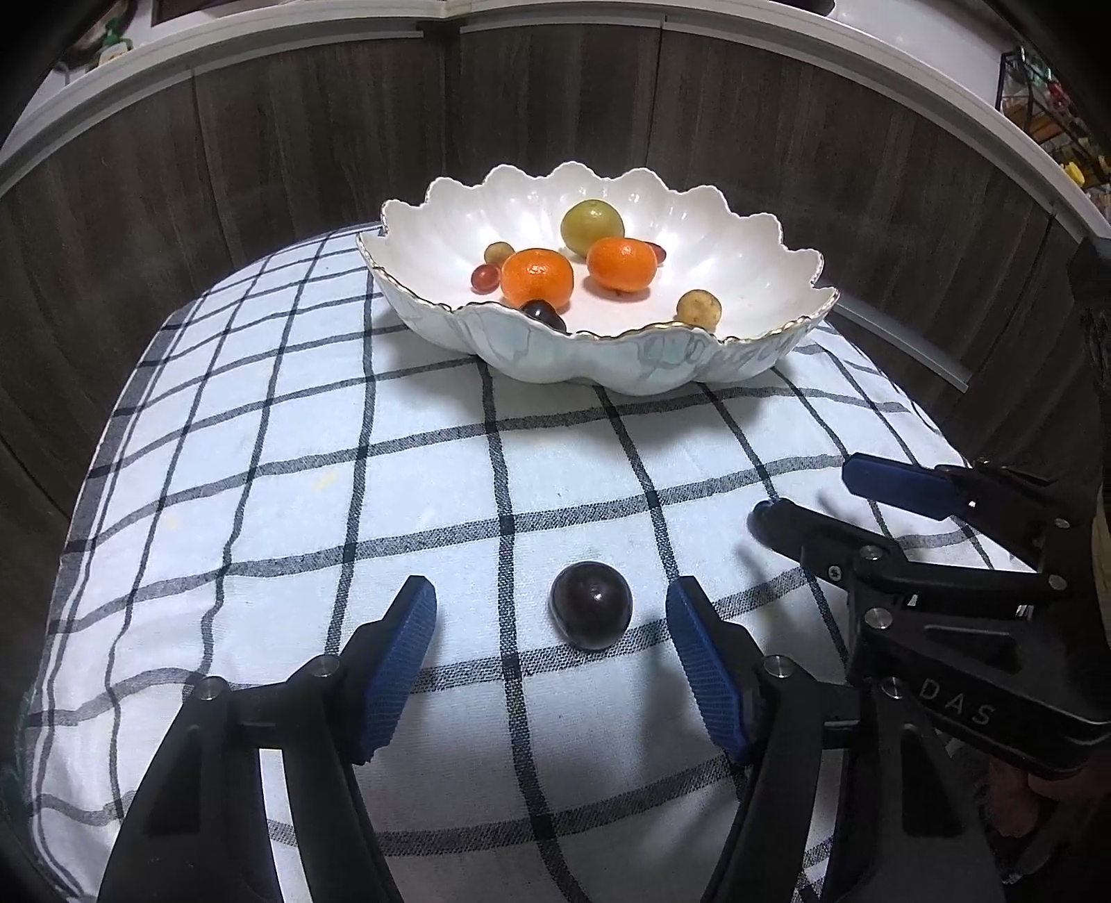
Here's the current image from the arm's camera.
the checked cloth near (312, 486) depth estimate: 16.8 centimeters
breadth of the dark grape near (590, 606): 2.6 centimeters
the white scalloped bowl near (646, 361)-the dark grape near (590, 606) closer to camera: the dark grape
